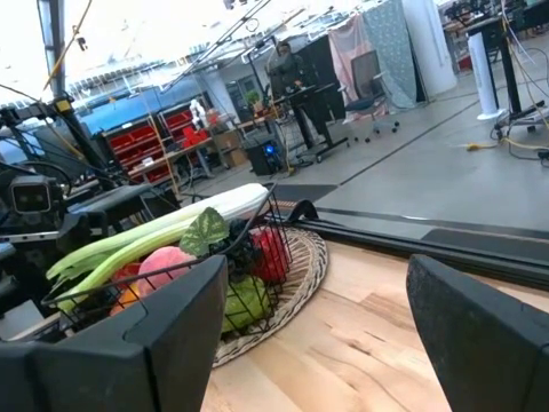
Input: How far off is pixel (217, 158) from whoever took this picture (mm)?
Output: 6143 mm.
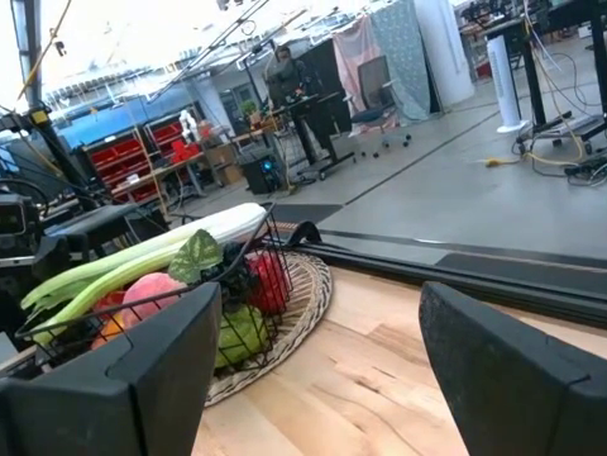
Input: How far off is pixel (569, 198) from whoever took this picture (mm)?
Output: 2571 mm.
